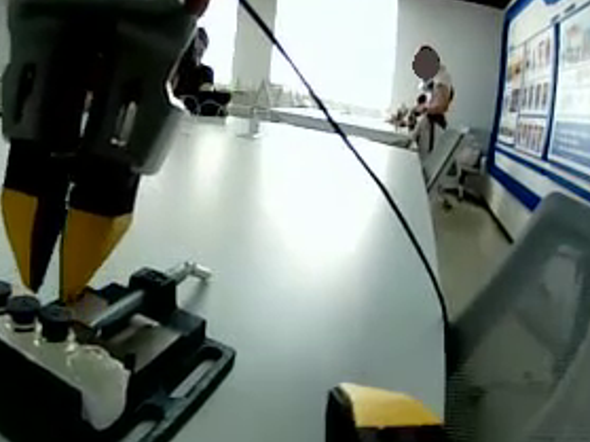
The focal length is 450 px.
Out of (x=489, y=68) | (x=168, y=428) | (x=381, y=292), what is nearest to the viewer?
(x=168, y=428)

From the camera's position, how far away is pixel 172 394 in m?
0.237

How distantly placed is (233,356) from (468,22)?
5.582m

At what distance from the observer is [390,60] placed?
4.997 m

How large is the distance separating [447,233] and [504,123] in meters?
1.946

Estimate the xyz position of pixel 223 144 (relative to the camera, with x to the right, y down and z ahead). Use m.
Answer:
(-0.193, -0.207, 1.188)

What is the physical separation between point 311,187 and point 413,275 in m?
0.390

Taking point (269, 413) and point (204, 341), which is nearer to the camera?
point (269, 413)

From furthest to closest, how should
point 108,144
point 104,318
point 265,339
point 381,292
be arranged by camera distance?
point 381,292 > point 265,339 > point 104,318 > point 108,144

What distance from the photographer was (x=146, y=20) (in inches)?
6.73

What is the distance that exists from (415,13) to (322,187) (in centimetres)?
485.3

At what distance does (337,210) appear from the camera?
2.430ft

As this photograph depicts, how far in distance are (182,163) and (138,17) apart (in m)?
0.712

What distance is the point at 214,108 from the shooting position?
1.995 metres

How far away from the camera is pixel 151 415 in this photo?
0.714 ft

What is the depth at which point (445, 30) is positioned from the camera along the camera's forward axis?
485.0 centimetres

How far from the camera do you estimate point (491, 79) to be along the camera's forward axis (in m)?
4.825

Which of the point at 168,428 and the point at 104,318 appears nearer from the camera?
the point at 168,428

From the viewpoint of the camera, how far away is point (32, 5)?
0.159m

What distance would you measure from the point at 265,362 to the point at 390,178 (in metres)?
0.836

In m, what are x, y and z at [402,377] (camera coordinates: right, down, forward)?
(0.088, 0.115, 0.317)

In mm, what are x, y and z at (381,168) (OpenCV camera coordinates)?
(247, -141, 1226)
